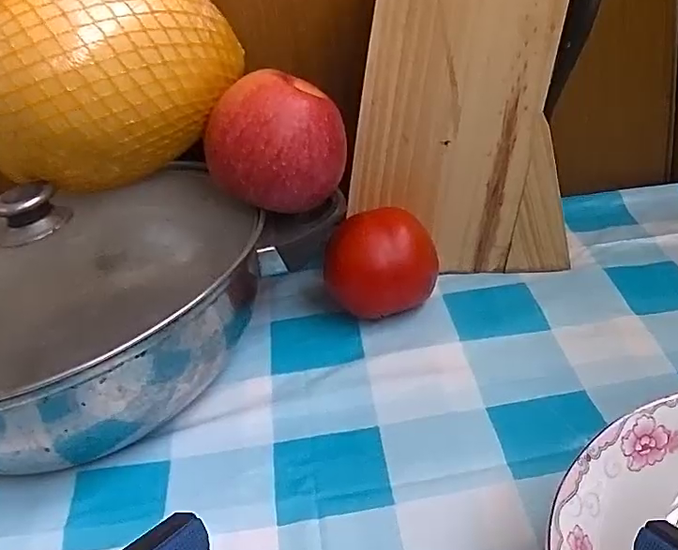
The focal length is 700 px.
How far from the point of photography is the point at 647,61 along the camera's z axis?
48.3 centimetres

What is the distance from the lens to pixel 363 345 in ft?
1.339

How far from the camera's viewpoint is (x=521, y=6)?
1.208ft

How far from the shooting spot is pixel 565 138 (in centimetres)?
51.3

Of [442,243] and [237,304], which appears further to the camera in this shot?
[442,243]

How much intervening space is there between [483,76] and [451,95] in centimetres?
2.2

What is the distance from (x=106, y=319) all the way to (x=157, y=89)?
128mm

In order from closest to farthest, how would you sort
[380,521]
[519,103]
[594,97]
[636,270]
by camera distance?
1. [380,521]
2. [519,103]
3. [636,270]
4. [594,97]

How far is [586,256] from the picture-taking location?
1.510 feet

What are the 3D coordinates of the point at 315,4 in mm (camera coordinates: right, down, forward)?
(-19, -183, 448)

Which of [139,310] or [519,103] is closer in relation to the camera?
[139,310]

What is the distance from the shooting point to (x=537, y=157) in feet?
1.361

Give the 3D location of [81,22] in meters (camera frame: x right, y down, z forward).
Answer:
(-0.134, -0.131, 0.328)

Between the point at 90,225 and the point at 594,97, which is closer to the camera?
the point at 90,225

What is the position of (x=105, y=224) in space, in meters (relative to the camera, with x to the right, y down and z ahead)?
(-0.129, -0.030, 0.373)

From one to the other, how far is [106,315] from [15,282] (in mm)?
66

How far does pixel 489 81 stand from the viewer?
1.296 feet

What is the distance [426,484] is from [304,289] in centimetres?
19.2

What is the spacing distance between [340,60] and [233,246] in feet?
0.593

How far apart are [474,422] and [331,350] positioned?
0.103 m

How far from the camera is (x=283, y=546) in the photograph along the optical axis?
28.9 cm

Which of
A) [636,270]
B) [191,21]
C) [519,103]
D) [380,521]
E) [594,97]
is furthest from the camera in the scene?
[594,97]

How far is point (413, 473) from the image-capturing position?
31.5cm
